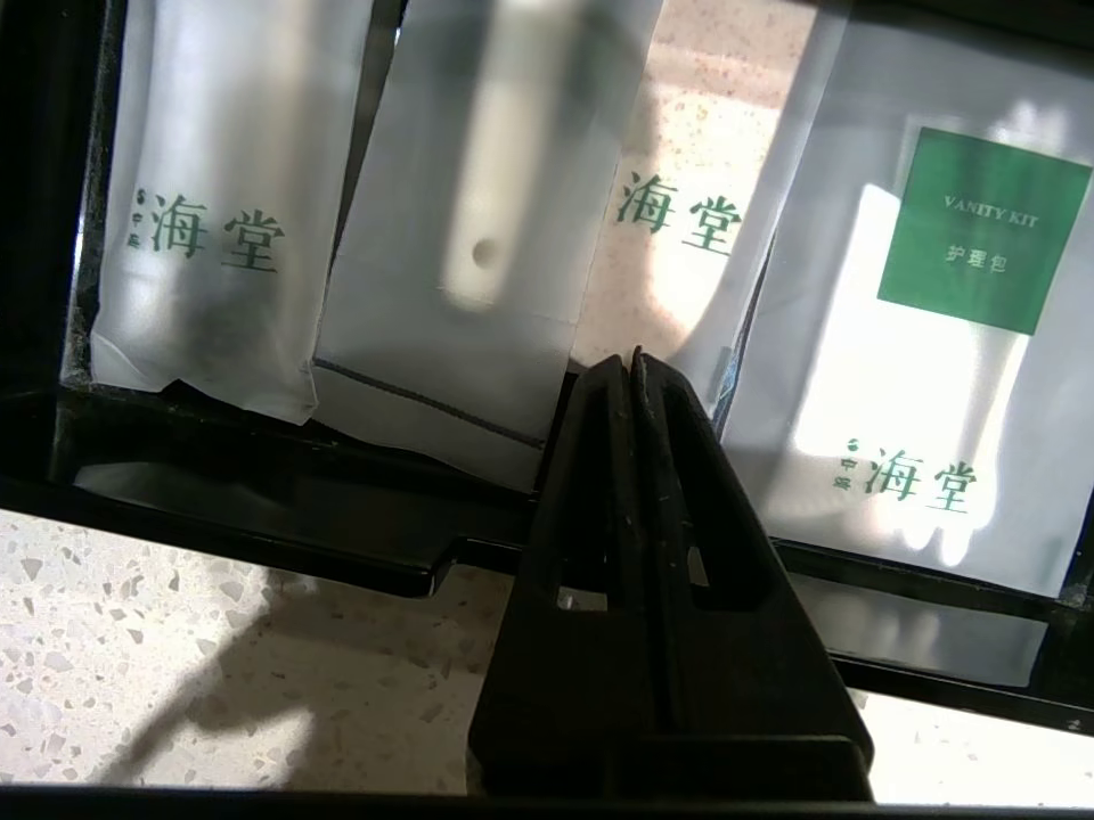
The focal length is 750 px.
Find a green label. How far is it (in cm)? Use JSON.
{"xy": [984, 229], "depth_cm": 12.0}
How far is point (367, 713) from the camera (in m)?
0.16
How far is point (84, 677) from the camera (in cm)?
15.6
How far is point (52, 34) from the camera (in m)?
0.12
